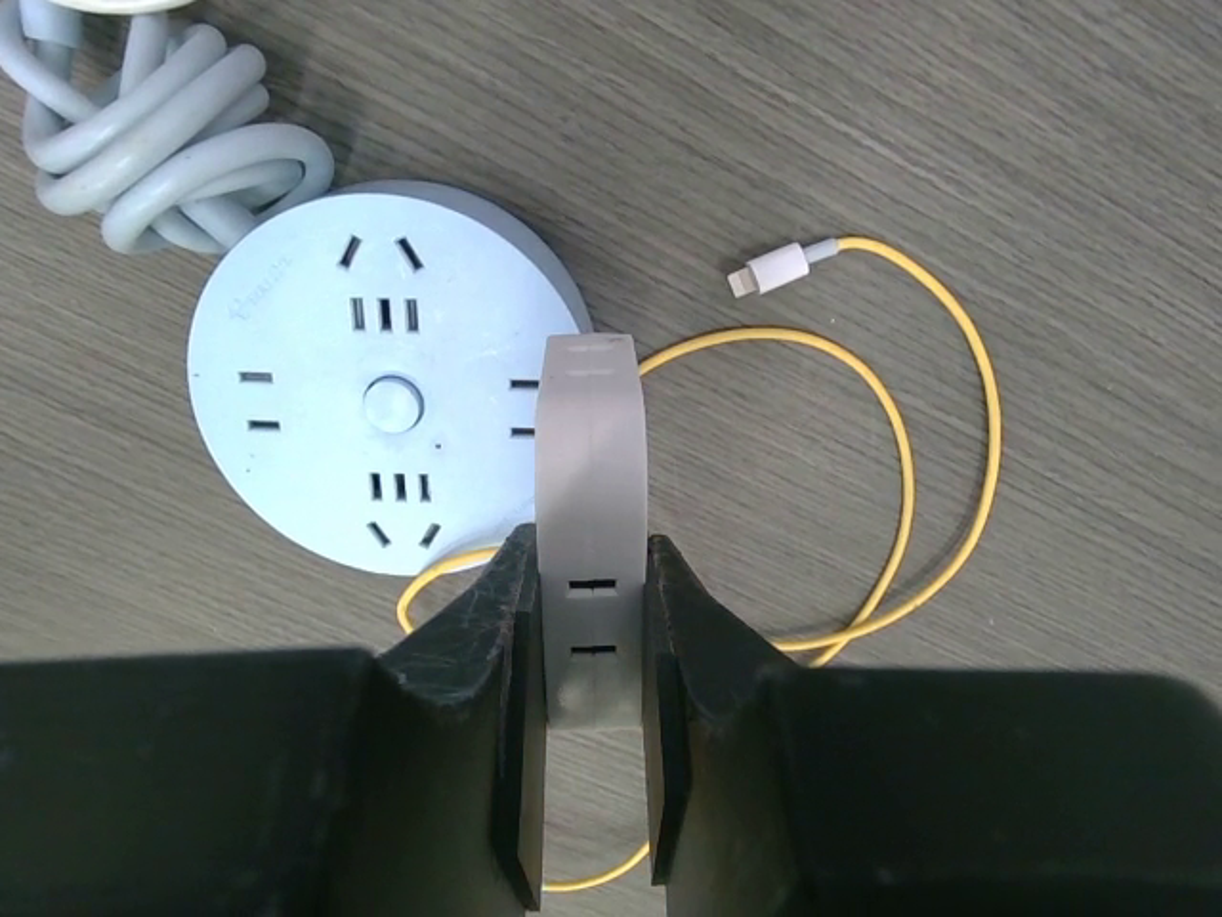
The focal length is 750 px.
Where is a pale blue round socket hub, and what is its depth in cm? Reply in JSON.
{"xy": [371, 333], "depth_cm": 17.5}
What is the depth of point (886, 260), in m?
0.198
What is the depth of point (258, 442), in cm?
18.7
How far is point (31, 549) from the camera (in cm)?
23.6
